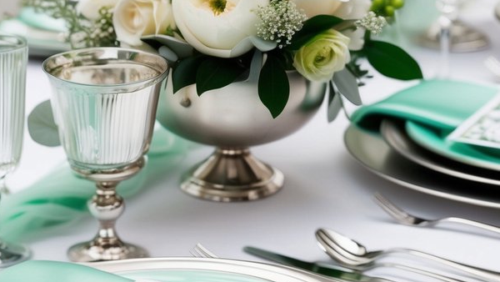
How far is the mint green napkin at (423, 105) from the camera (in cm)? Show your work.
Endpoints: (351, 120), (497, 89)
True size: about 15.4 cm
Size in pixels = sqrt((497 - 351)^2 + (120 - 89)^2) = 149 px
Focal length: about 1160 px
Distance = focal length * true size / size in pixels = 1160 * 15.4 / 149 = 119.9 cm
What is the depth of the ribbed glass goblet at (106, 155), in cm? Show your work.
Endpoints: (101, 47), (128, 259)
True size: about 17.2 cm
Size in pixels = sqrt((128 - 101)^2 + (259 - 47)^2) = 214 px
Distance = focal length * true size / size in pixels = 1160 * 17.2 / 214 = 93.2 cm
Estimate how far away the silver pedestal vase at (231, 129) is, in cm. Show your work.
Endpoints: (158, 105), (322, 105)
True size: about 15.2 cm
Size in pixels = 322 - 158 = 164 px
Distance = focal length * true size / size in pixels = 1160 * 15.2 / 164 = 107.5 cm
